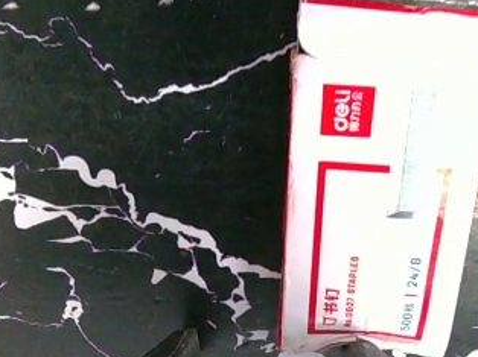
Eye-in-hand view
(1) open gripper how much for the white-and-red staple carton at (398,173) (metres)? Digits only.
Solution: 0.038
